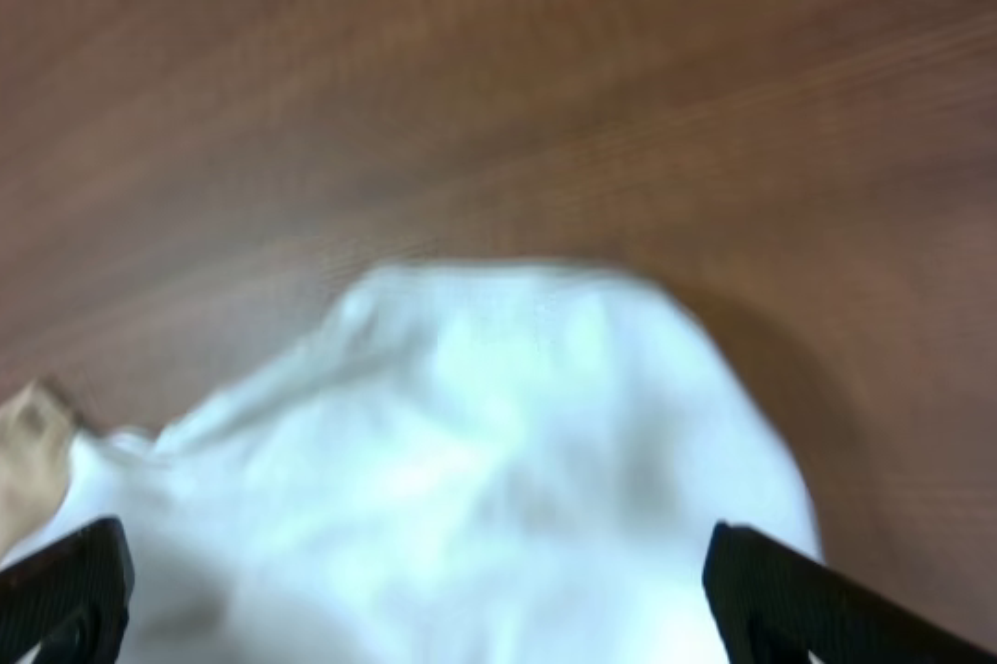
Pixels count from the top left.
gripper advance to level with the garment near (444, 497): 89 mm
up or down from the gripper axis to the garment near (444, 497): down
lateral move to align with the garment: 4 mm right
